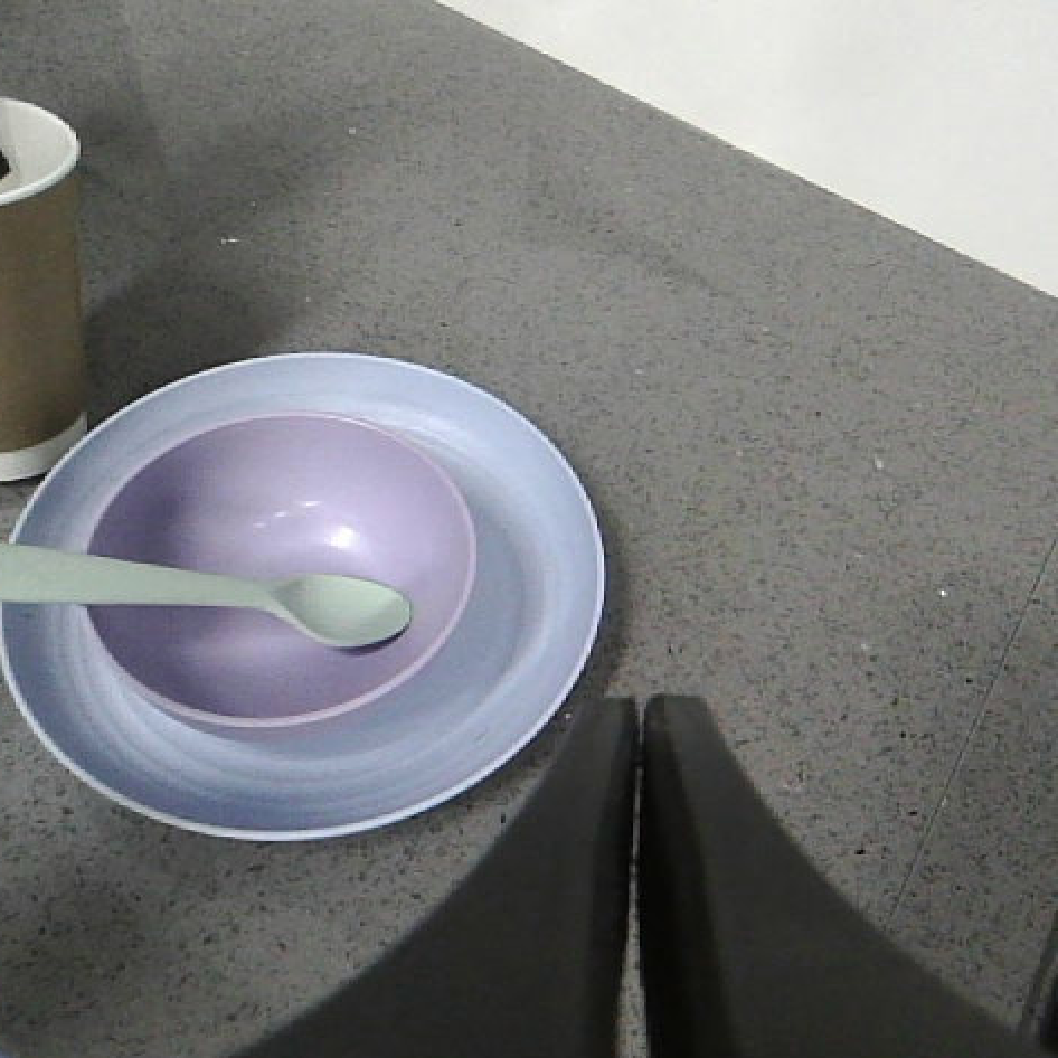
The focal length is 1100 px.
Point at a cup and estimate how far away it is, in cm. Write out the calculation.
Position in the image: (7, 325)
Edges: (8, 99), (8, 479)
Span in the image = 479 − 99 = 380 px
Real span ≈ 14.4 cm
Depth = focal length × real span / span in the image = 1100 × 14.4 / 380 = 41.7 cm
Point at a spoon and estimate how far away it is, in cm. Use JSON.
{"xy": [345, 613], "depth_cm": 41.6}
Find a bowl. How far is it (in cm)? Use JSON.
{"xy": [271, 493], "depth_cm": 44.2}
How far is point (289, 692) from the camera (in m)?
0.400
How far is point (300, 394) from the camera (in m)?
0.480
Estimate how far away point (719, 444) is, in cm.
52.7
